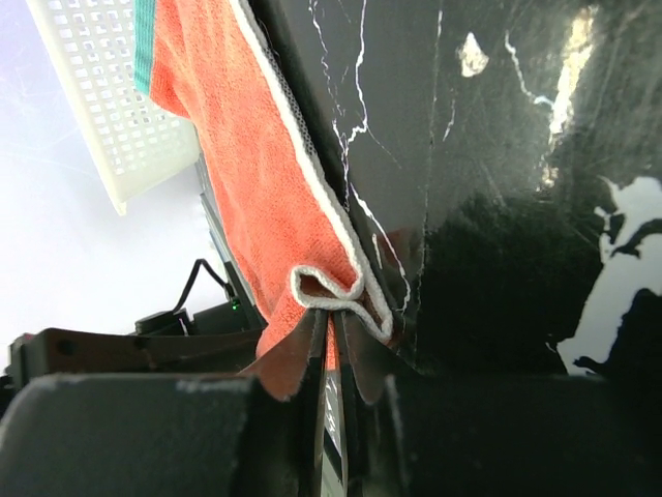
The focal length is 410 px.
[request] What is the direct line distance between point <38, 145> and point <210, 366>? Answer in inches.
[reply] 22.7 inches
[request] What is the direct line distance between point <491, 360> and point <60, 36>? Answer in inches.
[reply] 17.5 inches
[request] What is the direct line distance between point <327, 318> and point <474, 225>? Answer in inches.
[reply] 2.4 inches
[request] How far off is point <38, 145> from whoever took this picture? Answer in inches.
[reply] 23.2 inches
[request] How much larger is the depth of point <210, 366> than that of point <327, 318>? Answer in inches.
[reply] 3.2 inches
